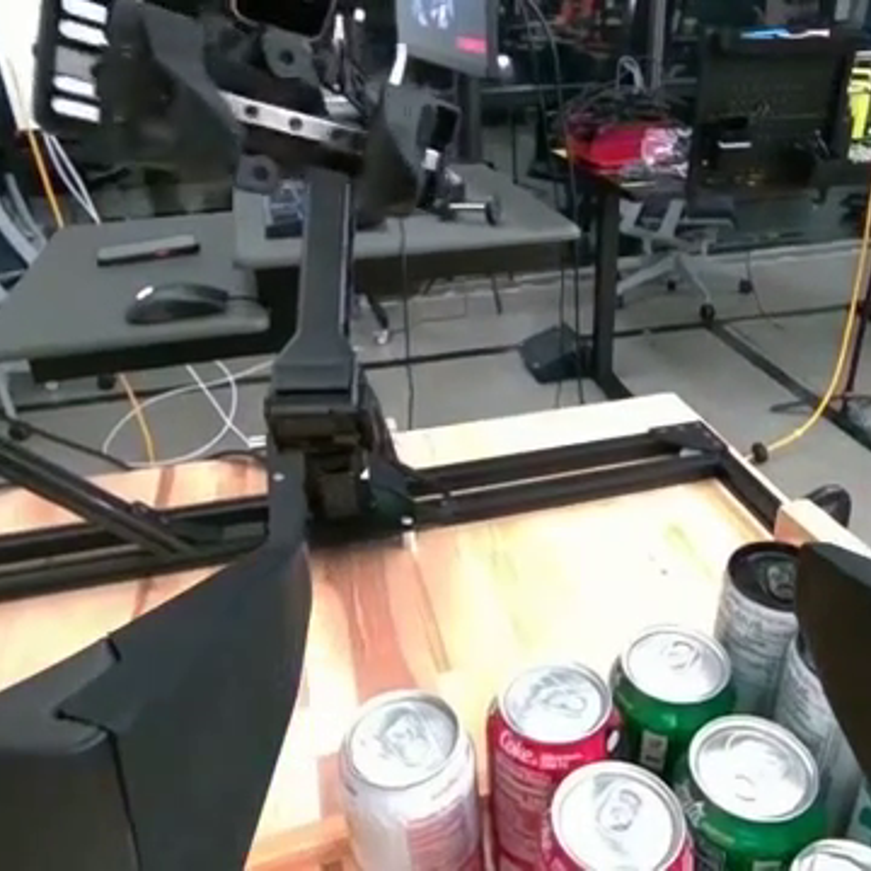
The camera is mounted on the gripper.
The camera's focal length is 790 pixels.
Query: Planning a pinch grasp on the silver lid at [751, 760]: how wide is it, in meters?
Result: roughly 0.052 meters
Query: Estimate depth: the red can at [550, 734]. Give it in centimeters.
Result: roughly 35.3 centimeters
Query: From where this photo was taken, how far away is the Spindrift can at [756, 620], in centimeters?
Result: roughly 38.1 centimeters
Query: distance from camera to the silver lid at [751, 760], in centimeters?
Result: roughly 33.7 centimeters
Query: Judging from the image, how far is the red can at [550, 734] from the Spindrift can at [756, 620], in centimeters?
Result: roughly 11.5 centimeters
